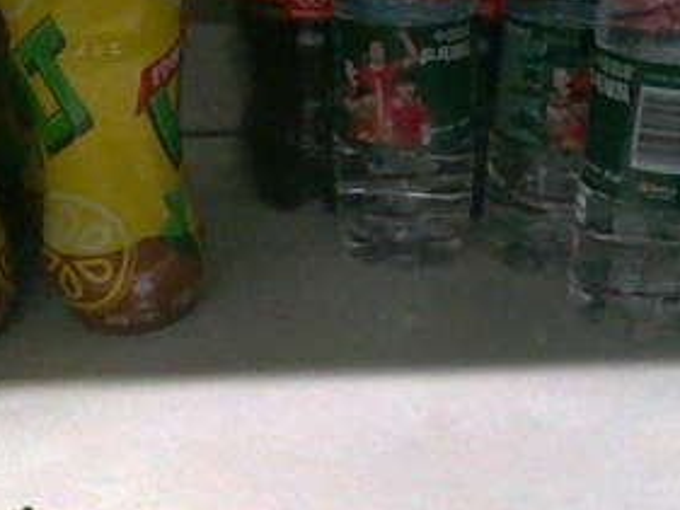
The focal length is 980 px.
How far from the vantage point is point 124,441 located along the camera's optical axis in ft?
1.11

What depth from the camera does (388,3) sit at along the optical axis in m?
0.41

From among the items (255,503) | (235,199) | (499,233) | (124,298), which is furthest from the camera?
(235,199)

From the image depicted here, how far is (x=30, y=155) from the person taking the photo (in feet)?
1.28

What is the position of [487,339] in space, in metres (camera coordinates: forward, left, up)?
(0.404, -0.061, -0.036)

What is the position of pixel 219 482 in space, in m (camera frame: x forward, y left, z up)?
(0.320, 0.040, -0.076)

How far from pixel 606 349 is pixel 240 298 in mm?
159

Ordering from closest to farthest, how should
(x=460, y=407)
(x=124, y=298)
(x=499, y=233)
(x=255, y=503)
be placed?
1. (x=255, y=503)
2. (x=460, y=407)
3. (x=124, y=298)
4. (x=499, y=233)

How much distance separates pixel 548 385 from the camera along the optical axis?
371 mm

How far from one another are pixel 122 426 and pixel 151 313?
64 millimetres

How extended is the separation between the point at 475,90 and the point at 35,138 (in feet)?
0.61

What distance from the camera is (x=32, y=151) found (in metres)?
0.39

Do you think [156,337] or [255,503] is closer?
[255,503]

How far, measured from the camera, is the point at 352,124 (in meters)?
0.44

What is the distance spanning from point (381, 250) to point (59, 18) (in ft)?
0.59

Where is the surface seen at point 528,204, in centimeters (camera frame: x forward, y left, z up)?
(44.6, -8.5, 2.2)

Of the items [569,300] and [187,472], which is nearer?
[187,472]

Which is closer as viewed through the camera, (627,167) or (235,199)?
(627,167)

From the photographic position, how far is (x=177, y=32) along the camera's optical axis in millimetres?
370

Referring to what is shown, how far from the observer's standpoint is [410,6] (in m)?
0.41

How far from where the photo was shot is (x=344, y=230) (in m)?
0.47

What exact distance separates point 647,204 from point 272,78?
0.654 feet

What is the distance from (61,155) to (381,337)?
144 millimetres
